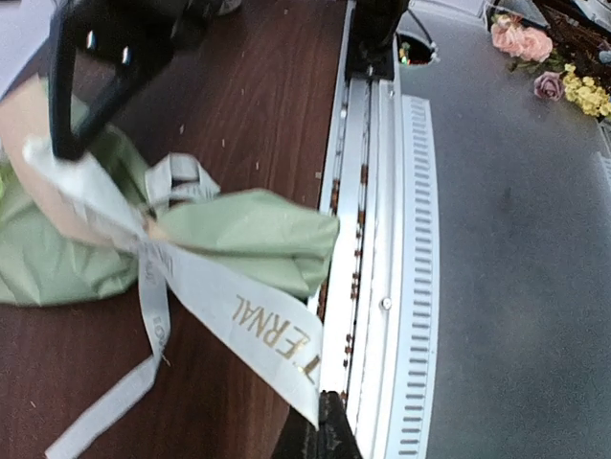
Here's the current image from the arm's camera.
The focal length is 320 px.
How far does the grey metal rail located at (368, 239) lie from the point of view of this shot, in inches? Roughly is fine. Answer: Looks like 12 in.
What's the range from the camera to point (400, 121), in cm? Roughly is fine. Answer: Approximately 38 cm.
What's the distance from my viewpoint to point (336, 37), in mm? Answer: Close to 452 mm.
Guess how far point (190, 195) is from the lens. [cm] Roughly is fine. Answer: The depth is 27 cm.
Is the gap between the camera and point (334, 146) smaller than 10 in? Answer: no
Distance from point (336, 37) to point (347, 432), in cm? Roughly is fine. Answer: It comes to 53 cm.
